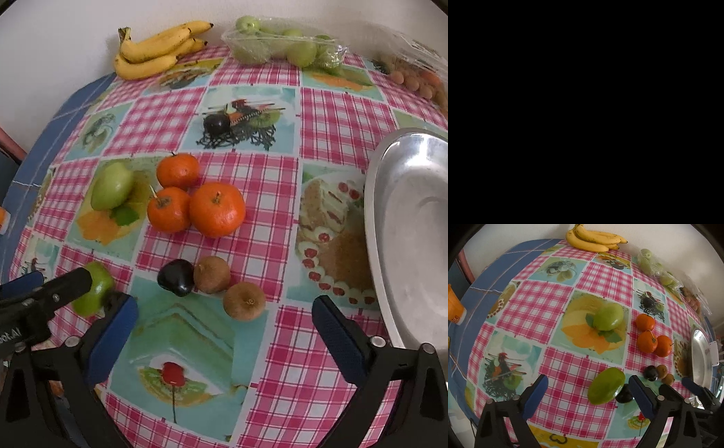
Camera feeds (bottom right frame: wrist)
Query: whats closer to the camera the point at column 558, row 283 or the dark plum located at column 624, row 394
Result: the dark plum located at column 624, row 394
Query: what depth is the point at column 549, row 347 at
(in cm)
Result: 14.7 centimetres
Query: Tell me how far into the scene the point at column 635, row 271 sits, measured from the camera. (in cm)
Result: 24.1 centimetres
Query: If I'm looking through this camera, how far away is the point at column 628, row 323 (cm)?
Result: 17.9 centimetres
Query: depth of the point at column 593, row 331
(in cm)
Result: 16.4 centimetres
